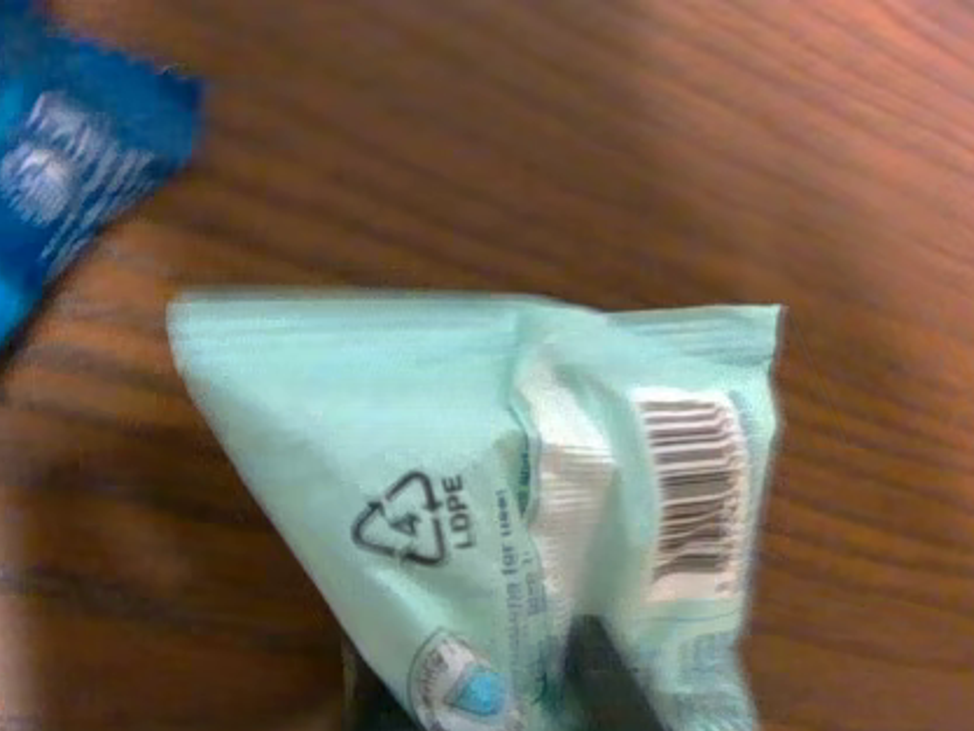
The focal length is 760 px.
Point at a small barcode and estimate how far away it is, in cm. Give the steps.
Pixel: (690, 421)
Opposite edges: (688, 394), (703, 596)
Apparent size = sqrt((703 - 688)^2 + (596 - 394)^2) = 203 px
True size: about 2.8 cm
Distance = focal length * true size / apparent size = 760 * 2.8 / 203 = 10.5 cm
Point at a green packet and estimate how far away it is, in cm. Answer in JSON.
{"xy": [498, 451], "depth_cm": 8.8}
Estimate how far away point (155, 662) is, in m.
0.093
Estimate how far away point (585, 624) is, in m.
0.092
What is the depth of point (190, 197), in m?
0.094
